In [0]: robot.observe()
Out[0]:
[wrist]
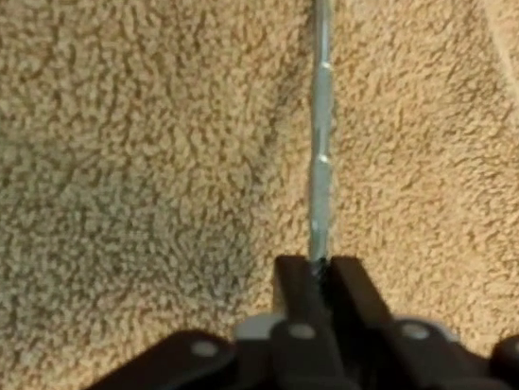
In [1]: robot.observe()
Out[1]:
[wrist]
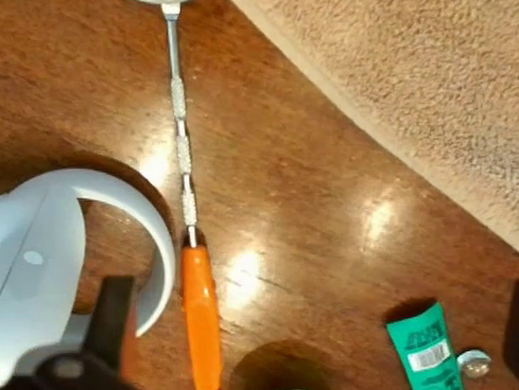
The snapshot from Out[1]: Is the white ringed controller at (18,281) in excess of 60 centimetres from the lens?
no
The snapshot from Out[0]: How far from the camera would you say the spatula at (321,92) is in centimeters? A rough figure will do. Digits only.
20
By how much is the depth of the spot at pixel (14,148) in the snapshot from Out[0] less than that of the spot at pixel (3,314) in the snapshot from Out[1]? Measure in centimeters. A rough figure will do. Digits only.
10
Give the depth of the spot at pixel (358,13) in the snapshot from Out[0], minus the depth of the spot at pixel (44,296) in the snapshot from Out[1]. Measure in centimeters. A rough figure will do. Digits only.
-5
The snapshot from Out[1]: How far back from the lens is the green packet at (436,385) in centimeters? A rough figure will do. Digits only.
38
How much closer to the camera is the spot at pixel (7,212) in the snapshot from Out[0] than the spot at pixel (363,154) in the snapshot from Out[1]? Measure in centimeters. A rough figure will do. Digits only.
21
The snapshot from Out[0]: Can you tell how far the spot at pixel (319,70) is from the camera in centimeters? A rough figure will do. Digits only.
20
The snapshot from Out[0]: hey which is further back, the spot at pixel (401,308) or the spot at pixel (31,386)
spot at pixel (401,308)
